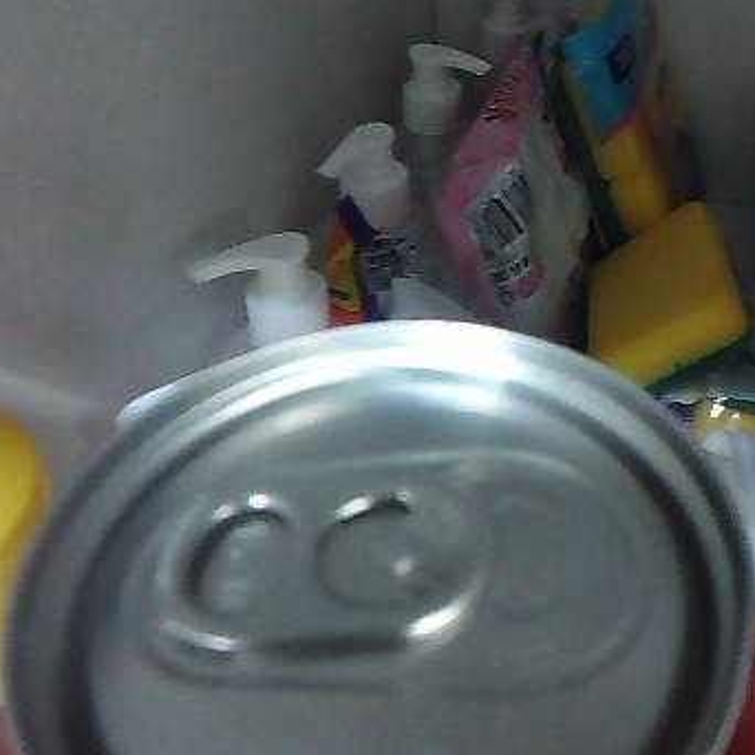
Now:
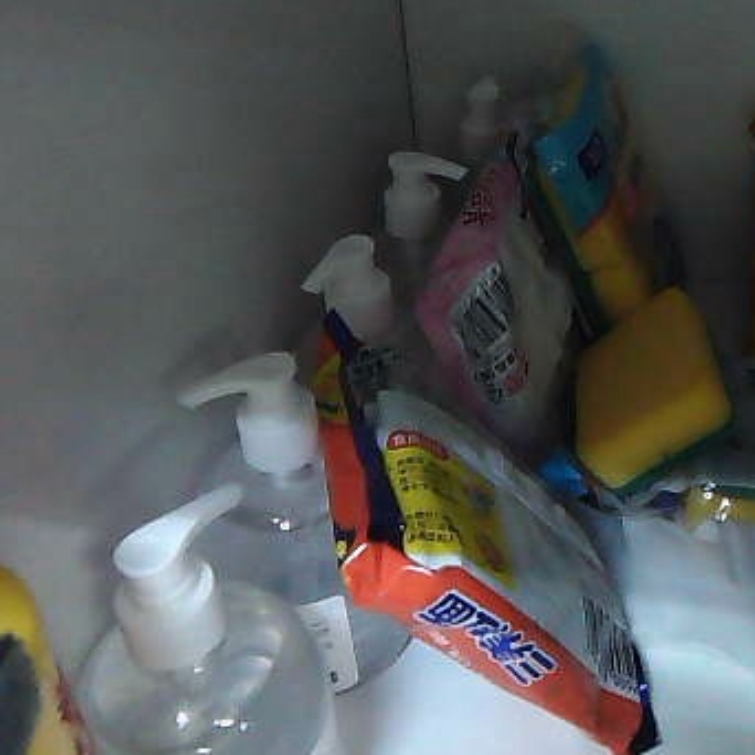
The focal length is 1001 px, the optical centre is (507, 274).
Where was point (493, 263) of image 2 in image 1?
[513, 163]
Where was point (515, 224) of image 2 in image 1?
[537, 124]
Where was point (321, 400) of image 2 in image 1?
[332, 286]
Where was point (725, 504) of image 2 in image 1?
[735, 417]
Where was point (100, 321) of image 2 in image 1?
[111, 184]
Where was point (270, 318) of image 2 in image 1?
[284, 200]
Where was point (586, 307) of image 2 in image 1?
[603, 217]
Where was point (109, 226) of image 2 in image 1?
[123, 85]
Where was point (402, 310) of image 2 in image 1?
[418, 204]
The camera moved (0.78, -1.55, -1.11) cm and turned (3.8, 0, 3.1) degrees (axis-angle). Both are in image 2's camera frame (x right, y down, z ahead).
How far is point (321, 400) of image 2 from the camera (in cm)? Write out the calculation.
Match in image 1: (332, 286)
Lens distortion: small
Corrected for the turn = (332, 286) rotated by (-3.8, 0, -3.1) degrees = (334, 362)
Disparity in y = 362 - 400 = -38 px
Pixels from centre = 362 - 274 = 88 px
Depth = (focal length * move down - pixels from centre * move ahead) / disparity = (1001 * (-1.55) - 88 * (-1.11)) / (-38) = (-1551.55 - (-97.68)) / (-38) = -1453.87 / (-38) = 38.3 cm
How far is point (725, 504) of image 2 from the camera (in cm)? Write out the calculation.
Match in image 1: (735, 417)
Lens distortion: small
Corrected for the turn = (735, 417) rotated by (-3.8, 0, -3.1) degrees = (747, 473)
Disparity in y = 473 - 504 = -31 px
Pixels from centre = 473 - 274 = 199 px
Depth = (focal length * move down - pixels from centre * move ahead) / disparity = (1001 * (-1.55) - 199 * (-1.11)) / (-31) = (-1551.55 - (-220.89)) / (-31) = -1330.66 / (-31) = 42.9 cm
